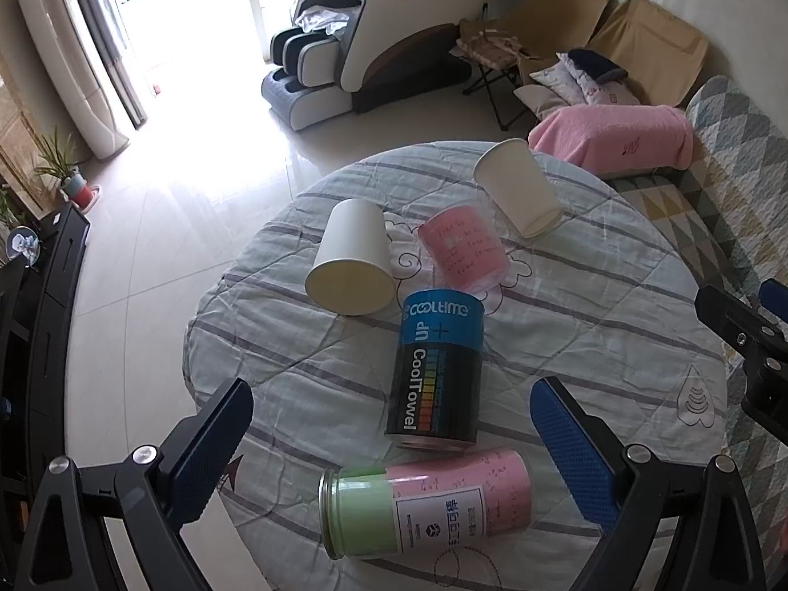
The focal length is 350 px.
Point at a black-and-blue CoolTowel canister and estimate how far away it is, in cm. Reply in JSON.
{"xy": [433, 413], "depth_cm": 20.8}
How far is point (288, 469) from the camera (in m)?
0.24
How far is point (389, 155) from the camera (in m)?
0.42
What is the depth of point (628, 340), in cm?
28.3
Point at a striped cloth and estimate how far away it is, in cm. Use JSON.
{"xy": [595, 308], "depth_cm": 30.5}
